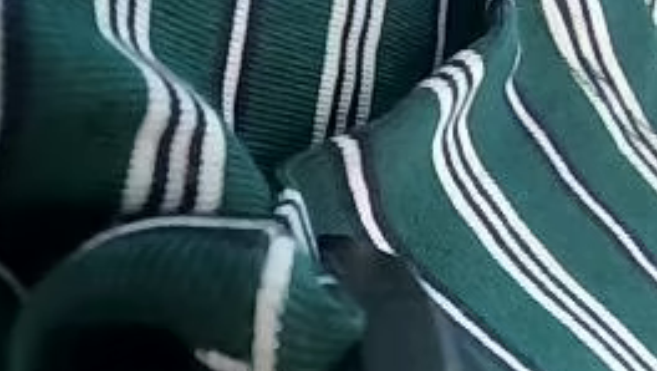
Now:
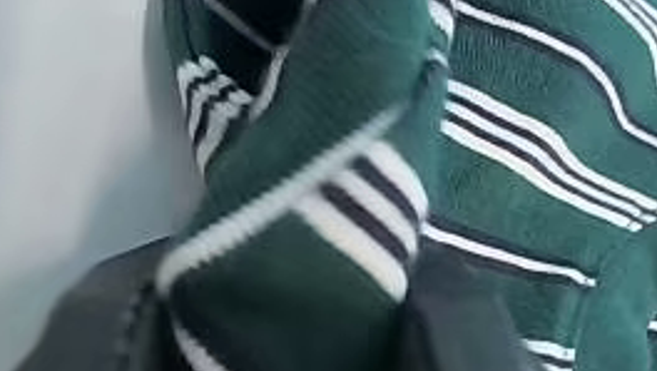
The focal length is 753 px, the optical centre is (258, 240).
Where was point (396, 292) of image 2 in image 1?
moved
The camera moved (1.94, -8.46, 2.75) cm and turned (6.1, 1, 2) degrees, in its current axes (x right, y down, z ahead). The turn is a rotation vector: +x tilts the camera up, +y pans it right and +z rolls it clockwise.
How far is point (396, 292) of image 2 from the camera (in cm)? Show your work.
Same point in image 1: it moved, so can't triangulate
Estimated depth: about 7.0 cm
